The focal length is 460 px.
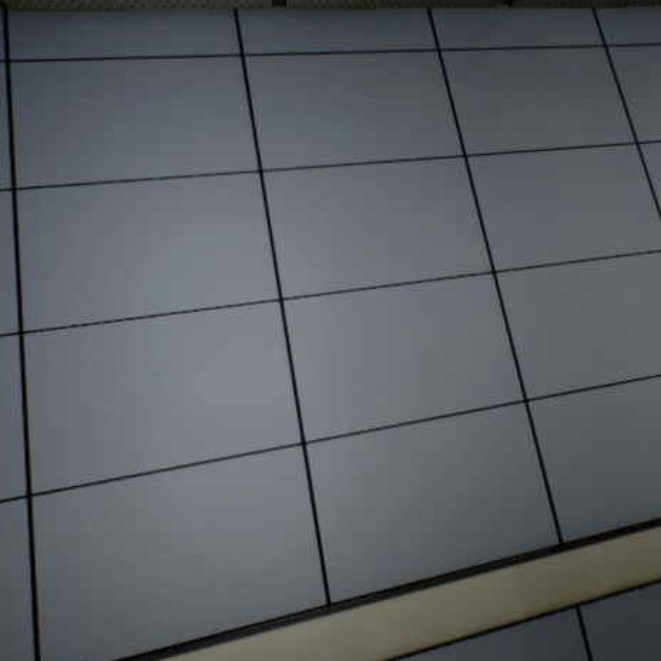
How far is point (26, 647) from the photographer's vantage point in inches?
50.6

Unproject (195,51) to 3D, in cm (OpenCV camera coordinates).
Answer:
(-51, -105, 169)

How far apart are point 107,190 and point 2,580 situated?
47.8 inches

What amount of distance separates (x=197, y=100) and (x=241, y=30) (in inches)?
14.2

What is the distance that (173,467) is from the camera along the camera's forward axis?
4.68ft

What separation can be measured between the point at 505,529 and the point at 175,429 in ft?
3.73

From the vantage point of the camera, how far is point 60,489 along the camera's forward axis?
4.48 feet

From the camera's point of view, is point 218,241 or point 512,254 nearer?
point 218,241

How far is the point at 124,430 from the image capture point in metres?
1.42

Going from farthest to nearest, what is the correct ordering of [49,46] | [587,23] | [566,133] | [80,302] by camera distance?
[587,23] > [566,133] > [49,46] > [80,302]

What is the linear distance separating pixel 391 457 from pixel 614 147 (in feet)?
5.34

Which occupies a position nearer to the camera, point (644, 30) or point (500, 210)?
point (500, 210)

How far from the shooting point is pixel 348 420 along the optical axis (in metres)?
1.54

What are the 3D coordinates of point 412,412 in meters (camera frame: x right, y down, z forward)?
(0.28, 0.28, 1.58)

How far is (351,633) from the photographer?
1.37 meters

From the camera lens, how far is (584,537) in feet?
5.25

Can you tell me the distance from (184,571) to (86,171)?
133 centimetres

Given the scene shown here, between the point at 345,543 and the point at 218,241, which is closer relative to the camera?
the point at 345,543

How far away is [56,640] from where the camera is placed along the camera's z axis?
1.30 meters

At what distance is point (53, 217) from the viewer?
59.0 inches

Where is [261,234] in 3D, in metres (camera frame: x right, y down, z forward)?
(-0.24, -0.34, 1.60)

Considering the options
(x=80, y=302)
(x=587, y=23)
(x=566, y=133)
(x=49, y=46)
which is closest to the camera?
(x=80, y=302)

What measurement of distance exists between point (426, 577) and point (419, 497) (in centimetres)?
24
